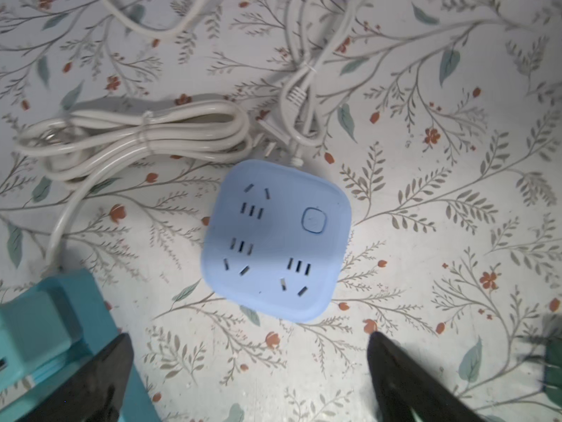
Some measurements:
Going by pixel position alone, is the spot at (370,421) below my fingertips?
Yes.

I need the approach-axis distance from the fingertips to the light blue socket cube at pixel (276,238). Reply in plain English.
The remaining forward travel before the fingers are even with the light blue socket cube at pixel (276,238) is 8.1 cm.

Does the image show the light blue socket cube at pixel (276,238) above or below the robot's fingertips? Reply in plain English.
In the image, the light blue socket cube at pixel (276,238) is above the robot's fingertips.

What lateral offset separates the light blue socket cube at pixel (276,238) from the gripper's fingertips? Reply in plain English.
To line the gripper up with the light blue socket cube at pixel (276,238), it needs to move 2.1 cm to the right.

